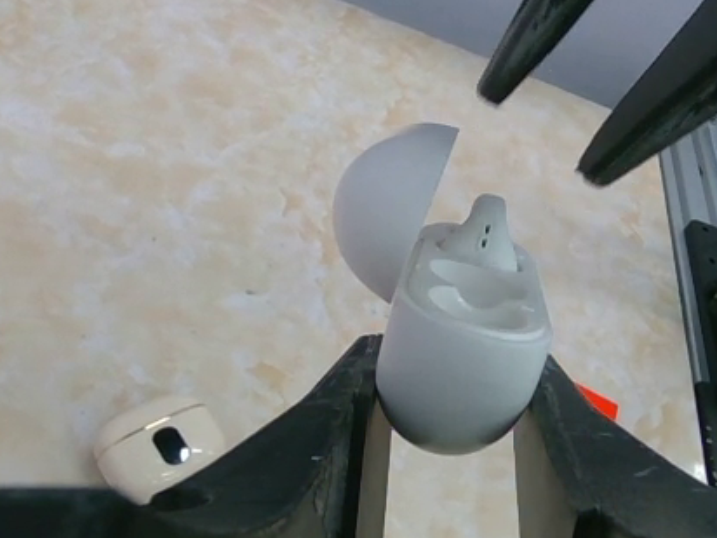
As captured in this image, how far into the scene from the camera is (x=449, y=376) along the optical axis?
102mm

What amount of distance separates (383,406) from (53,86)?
0.48 meters

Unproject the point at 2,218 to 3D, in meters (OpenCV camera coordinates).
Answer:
(-0.195, -0.028, 0.441)

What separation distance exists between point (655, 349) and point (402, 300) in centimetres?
46.2

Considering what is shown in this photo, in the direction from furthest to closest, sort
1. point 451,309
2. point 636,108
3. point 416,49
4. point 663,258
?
point 416,49, point 663,258, point 636,108, point 451,309

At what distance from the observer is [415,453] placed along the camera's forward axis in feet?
1.34

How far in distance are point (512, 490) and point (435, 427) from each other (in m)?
0.33

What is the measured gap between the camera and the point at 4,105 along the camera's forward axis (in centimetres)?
50.1

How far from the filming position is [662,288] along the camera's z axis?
564 millimetres

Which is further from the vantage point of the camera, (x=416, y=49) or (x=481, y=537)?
(x=416, y=49)

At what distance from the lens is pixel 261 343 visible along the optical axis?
43.0 centimetres

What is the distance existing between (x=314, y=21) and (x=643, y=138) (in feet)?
1.95

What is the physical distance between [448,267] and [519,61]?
1.50 inches

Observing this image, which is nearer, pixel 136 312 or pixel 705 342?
pixel 136 312

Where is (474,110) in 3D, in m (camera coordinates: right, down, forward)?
(0.103, -0.139, 0.654)

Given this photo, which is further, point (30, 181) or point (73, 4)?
point (73, 4)

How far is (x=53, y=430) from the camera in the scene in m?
0.37

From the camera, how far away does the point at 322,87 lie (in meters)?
0.61

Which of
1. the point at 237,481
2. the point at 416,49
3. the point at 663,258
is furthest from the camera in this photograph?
the point at 416,49

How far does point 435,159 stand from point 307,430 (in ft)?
0.14

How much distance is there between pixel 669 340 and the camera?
1.728ft

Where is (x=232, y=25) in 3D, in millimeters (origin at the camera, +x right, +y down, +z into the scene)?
(-102, -201, 634)

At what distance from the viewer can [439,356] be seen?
101mm
